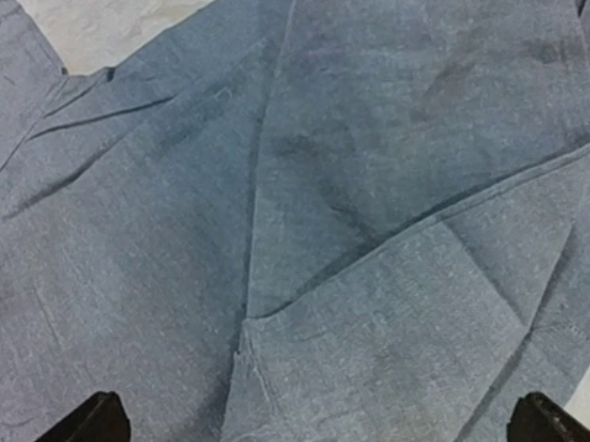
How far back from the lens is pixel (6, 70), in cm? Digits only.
34.1
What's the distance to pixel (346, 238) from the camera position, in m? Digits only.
0.226
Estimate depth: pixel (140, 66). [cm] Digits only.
31.2
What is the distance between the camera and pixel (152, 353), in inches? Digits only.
8.5
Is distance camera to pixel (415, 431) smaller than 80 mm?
No.
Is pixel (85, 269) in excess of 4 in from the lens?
Yes.
